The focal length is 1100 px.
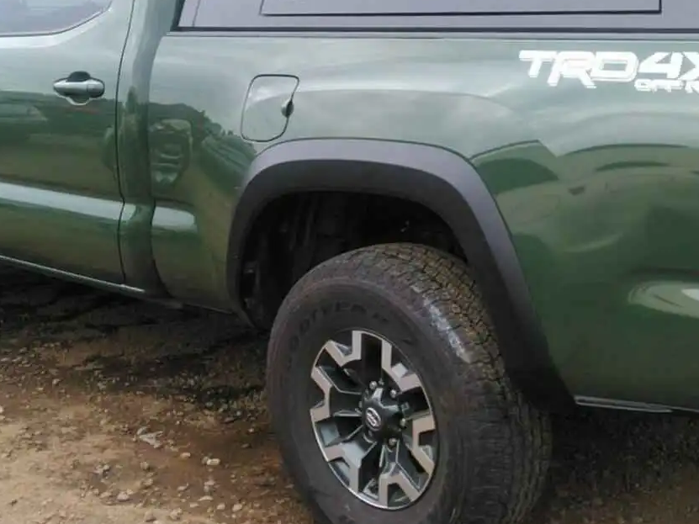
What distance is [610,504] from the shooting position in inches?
130

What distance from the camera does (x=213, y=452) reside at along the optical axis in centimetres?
383

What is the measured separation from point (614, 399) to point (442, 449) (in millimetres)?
459

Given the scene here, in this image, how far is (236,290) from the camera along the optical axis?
332 centimetres

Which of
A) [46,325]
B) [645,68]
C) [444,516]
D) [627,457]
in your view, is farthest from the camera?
[46,325]

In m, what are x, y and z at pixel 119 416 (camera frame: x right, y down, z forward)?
(-0.83, 0.56, 4.18)

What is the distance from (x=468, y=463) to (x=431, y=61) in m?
0.98

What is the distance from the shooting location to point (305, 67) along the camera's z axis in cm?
298

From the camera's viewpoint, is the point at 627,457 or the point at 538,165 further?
the point at 627,457

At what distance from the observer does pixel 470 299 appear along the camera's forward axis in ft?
8.97

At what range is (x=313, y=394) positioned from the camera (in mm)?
3076

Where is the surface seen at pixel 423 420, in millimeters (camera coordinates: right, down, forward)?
(192, 400, 2843)

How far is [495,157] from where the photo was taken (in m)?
2.52

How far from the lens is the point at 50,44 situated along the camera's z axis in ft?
12.4

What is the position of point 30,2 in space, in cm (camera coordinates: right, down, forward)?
(-114, -94, 401)

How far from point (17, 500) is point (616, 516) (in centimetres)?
183

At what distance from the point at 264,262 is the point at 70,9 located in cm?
121

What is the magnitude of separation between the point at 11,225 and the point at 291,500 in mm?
1469

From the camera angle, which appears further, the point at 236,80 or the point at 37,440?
the point at 37,440

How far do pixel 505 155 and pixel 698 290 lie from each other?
533mm

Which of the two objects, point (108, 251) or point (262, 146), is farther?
point (108, 251)

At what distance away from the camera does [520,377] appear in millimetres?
2638

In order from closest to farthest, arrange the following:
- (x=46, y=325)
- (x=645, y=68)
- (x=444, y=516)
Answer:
(x=645, y=68) < (x=444, y=516) < (x=46, y=325)
